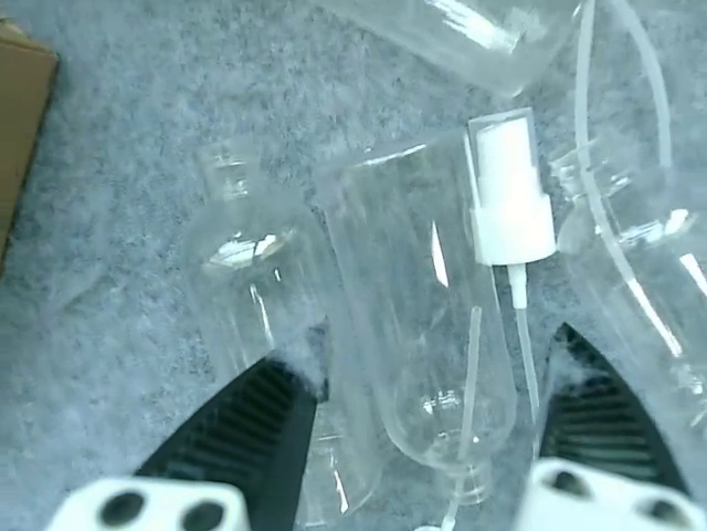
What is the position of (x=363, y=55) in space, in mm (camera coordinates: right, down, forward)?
(3, -60, 144)

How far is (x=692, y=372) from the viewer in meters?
0.167

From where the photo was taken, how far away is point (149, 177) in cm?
15.7

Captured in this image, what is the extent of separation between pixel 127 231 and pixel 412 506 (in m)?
0.142

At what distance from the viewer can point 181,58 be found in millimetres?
146

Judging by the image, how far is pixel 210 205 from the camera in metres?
0.159

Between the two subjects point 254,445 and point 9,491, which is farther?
point 9,491

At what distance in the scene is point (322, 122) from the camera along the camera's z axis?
0.492 ft

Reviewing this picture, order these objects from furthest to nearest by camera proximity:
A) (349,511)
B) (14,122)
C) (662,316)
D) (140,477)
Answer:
(349,511)
(662,316)
(14,122)
(140,477)

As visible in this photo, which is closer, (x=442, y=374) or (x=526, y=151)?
(x=526, y=151)

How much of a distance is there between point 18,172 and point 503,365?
0.164 metres

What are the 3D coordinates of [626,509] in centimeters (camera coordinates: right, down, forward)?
(3.9, 3.4, 7.0)

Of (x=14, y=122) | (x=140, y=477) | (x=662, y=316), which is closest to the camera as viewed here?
(x=140, y=477)

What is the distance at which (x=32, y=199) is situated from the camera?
6.33 inches

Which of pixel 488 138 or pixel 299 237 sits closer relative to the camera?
pixel 488 138

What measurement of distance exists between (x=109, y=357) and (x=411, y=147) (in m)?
0.126

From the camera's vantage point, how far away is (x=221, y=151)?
0.154 metres

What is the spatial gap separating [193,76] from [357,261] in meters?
0.074

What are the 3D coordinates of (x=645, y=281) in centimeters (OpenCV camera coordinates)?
(9.3, 0.5, 15.9)

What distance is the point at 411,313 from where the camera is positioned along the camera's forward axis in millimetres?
166

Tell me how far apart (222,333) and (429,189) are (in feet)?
0.278

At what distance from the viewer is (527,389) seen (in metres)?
0.172

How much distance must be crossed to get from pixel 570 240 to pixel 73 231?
15.9 centimetres
